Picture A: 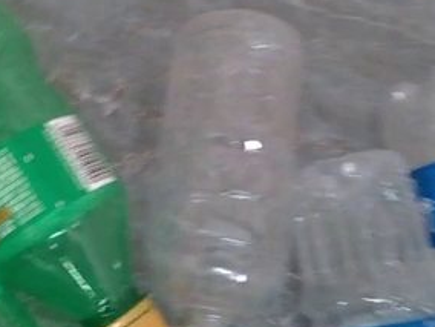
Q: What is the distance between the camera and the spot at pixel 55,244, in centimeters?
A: About 21.4cm
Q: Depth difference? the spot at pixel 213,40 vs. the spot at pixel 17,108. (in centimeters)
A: About 4.2cm
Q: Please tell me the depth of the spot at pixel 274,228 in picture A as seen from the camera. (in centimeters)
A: About 25.5cm
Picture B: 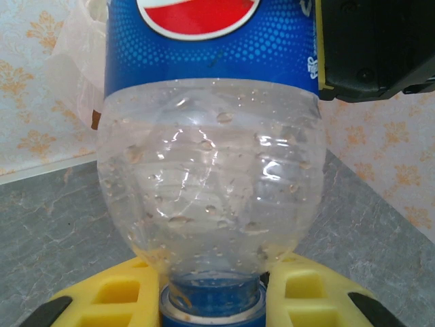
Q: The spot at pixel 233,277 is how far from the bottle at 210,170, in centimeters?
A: About 2.6cm
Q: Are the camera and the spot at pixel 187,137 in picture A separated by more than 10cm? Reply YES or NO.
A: YES
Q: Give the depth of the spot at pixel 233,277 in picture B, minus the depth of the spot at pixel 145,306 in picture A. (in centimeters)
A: -16.8cm
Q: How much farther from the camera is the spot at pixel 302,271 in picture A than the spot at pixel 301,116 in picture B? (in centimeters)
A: 20.2cm
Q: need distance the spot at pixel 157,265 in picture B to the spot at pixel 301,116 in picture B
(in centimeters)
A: About 5.3cm
